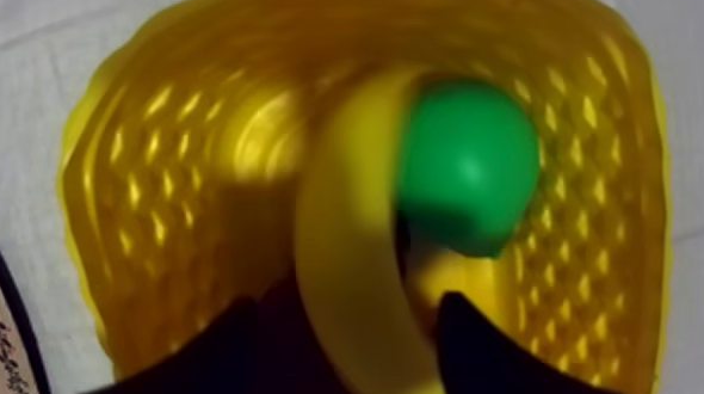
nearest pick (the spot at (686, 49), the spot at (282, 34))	The spot at (282, 34)
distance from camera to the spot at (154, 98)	13.2 cm
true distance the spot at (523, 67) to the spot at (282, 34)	9.6 cm
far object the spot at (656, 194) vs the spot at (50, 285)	The spot at (50, 285)
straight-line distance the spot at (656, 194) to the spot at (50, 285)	28.8 cm
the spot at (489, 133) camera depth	16.2 cm
